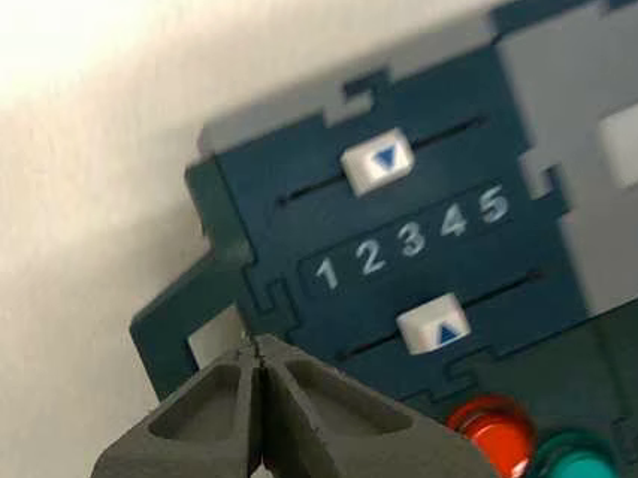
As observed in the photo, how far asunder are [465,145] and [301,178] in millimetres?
56

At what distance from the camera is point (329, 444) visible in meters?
0.088

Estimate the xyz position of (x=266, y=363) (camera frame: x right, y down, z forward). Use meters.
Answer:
(-0.010, 0.024, 0.122)

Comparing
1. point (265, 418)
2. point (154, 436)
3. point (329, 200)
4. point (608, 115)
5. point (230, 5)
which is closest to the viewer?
point (154, 436)

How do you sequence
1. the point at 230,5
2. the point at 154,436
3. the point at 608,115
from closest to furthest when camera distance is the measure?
the point at 154,436, the point at 608,115, the point at 230,5

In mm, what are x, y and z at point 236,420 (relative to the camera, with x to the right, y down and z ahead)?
(-12, 27, 94)

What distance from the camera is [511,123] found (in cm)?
22.7

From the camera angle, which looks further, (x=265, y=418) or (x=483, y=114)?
(x=483, y=114)

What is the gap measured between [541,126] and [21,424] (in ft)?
0.815

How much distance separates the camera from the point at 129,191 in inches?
11.22

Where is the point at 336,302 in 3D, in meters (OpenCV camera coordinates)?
(0.005, 0.021, 0.217)

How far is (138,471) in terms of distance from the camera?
0.076 meters

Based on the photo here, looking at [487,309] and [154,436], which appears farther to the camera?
[487,309]

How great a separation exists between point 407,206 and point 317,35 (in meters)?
0.118

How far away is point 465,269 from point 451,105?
0.055m

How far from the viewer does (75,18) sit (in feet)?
0.900

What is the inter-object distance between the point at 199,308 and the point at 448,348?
8.5cm

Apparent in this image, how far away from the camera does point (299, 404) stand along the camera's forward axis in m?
0.101

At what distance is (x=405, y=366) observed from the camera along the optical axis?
0.224 metres

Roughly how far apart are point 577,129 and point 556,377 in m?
0.085

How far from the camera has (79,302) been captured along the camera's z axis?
0.928 ft

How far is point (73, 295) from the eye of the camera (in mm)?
282

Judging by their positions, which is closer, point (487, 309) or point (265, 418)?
point (265, 418)
